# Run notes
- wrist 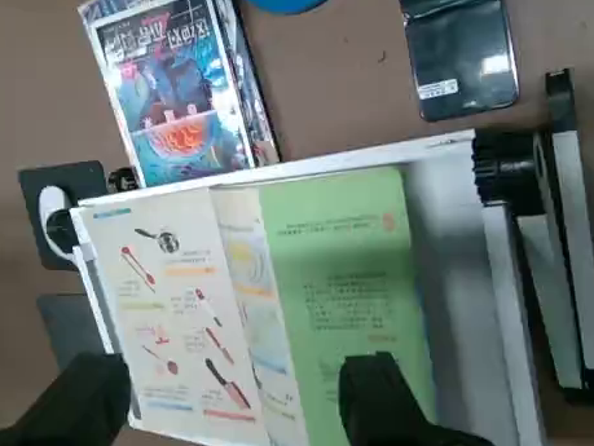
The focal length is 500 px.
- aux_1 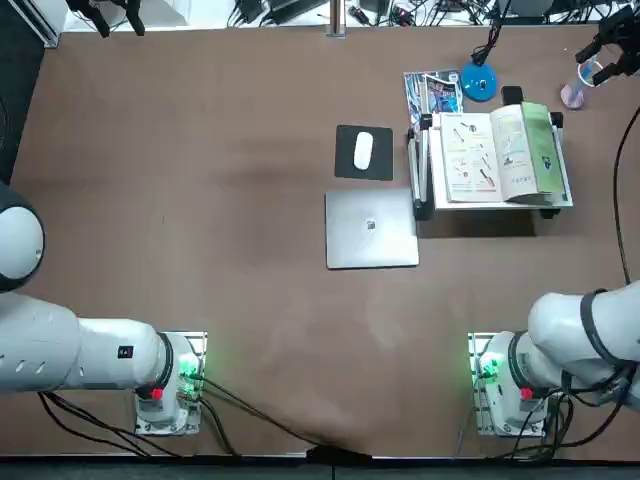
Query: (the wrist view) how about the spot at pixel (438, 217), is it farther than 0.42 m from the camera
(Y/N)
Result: N
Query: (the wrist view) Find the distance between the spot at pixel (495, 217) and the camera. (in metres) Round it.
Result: approximately 0.29 m
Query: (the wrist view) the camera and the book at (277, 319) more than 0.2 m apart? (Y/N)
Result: Y
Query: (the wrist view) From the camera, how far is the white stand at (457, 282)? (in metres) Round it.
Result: approximately 0.32 m
